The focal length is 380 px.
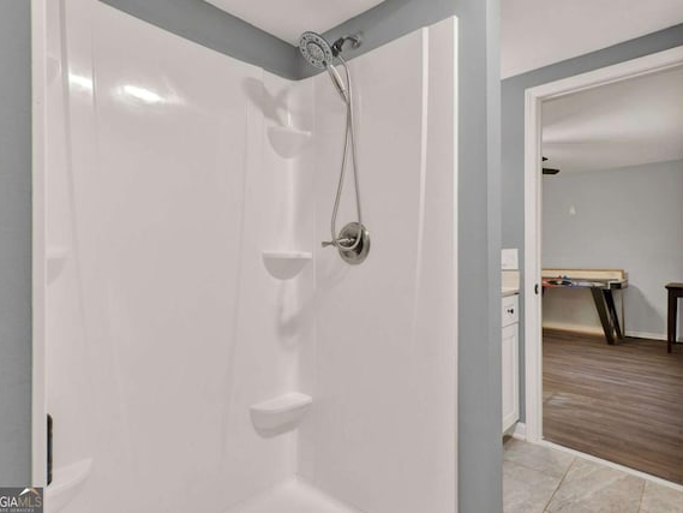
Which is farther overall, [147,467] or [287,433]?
[287,433]

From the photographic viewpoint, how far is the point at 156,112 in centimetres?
153

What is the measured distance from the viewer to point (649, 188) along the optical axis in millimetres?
5365

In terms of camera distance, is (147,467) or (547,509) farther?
(547,509)

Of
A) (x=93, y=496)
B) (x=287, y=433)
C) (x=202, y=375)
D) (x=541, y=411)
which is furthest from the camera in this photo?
(x=541, y=411)

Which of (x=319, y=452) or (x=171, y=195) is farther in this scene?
(x=319, y=452)

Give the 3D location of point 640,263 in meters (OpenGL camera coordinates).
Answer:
(4.36, -0.10, -5.44)

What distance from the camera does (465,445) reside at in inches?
55.5

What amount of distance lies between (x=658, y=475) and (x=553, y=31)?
2.45 metres

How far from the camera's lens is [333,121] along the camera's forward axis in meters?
1.83

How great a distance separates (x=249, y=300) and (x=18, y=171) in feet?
4.58

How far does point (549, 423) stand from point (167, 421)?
2.48 meters

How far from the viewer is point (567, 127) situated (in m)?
3.86

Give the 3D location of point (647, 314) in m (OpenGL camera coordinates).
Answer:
(4.40, -0.83, -5.35)

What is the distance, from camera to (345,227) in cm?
177

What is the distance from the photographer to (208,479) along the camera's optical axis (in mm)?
1650

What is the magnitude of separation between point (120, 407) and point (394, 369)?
1053 mm

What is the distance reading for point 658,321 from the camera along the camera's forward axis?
17.2 feet

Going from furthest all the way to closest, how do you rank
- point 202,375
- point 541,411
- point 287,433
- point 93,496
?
point 541,411, point 287,433, point 202,375, point 93,496

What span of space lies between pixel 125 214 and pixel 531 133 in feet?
7.64

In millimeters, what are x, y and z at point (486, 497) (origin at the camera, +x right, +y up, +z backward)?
(531, -879, -1373)

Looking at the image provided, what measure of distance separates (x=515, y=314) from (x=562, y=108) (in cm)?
210

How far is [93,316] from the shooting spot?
1369 millimetres
